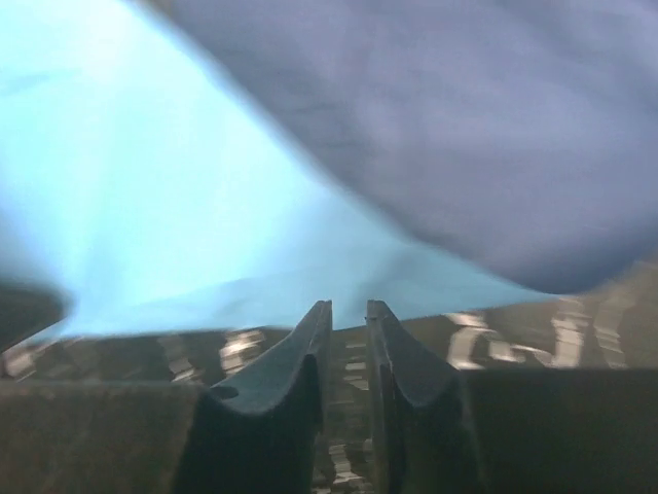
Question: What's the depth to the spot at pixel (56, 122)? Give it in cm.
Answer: 26.1 centimetres

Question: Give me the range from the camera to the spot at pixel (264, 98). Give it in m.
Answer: 0.225 metres

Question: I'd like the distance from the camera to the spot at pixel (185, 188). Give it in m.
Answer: 0.248 metres

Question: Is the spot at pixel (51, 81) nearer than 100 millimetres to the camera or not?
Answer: No

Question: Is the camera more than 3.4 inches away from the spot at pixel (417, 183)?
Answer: Yes

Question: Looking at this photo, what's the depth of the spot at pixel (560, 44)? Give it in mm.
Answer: 185 millimetres

